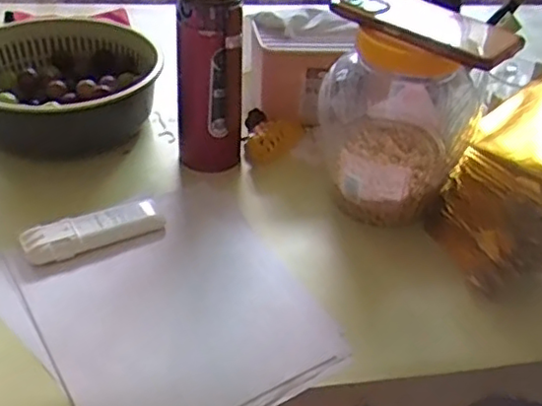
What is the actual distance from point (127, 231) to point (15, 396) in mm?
184

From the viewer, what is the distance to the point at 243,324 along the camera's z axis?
0.54 meters

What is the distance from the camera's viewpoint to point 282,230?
62.9cm

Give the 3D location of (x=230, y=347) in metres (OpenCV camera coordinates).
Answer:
(-0.032, 0.114, 0.516)

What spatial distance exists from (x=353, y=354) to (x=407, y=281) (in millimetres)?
98

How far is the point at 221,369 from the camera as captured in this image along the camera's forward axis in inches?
19.59

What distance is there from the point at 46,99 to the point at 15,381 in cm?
38.5

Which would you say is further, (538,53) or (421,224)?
(538,53)

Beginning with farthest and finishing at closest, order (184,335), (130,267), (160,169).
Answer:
(160,169) → (130,267) → (184,335)

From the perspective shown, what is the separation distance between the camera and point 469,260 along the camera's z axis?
59.2 centimetres

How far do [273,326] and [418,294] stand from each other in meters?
0.14

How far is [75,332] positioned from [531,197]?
391 millimetres

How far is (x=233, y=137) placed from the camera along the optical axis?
27.59 inches

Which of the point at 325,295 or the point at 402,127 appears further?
the point at 402,127

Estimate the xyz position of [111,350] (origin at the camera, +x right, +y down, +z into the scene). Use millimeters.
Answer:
(-122, 113, 504)

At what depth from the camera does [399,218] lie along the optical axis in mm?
635

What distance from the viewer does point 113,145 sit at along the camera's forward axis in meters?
0.74

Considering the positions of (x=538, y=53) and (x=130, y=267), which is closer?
(x=130, y=267)

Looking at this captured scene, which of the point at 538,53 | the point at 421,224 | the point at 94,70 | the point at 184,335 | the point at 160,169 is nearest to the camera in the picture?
the point at 184,335

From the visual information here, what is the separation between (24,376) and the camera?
490 millimetres

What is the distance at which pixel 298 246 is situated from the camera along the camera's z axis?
0.61 m

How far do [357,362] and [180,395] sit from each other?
0.14m

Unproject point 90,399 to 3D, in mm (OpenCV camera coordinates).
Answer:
(-129, 141, 472)
